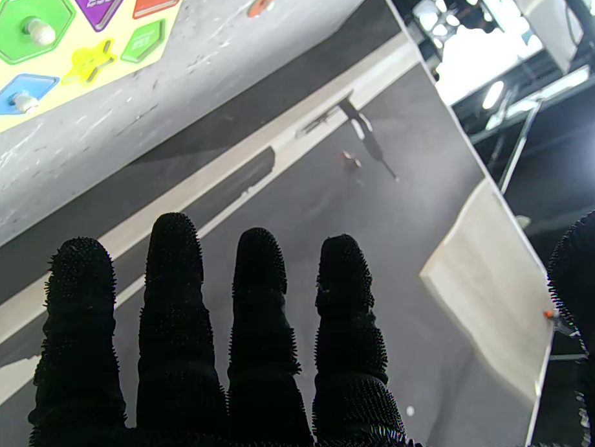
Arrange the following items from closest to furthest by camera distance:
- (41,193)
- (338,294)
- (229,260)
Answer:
(338,294), (41,193), (229,260)

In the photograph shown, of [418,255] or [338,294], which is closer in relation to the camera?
[338,294]

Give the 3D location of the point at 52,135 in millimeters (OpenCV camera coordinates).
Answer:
(-231, -83, 312)

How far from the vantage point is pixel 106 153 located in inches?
17.81

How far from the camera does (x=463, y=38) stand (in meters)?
3.856

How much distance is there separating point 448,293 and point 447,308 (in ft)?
0.135

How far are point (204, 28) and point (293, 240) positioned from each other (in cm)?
44.9

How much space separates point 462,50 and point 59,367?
465.5 cm

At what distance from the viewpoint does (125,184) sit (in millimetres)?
554

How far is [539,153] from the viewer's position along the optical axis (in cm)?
431.6

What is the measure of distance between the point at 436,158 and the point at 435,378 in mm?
631

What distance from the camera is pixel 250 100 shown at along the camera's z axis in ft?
2.457

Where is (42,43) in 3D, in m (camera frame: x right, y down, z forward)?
(-0.157, -0.111, 0.204)

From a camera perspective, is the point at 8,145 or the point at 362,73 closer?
the point at 8,145

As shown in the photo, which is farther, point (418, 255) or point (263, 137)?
point (418, 255)

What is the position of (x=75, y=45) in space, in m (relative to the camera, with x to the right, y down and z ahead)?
(-0.155, -0.125, 0.234)

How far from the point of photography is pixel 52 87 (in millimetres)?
250

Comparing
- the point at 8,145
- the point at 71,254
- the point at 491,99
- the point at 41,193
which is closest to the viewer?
the point at 71,254

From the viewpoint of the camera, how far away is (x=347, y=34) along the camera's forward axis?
100.5 centimetres

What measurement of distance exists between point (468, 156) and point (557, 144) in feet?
12.469

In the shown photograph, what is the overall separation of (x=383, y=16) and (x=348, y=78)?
337mm

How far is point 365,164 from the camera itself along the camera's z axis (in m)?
0.931

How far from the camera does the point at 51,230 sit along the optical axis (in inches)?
18.65
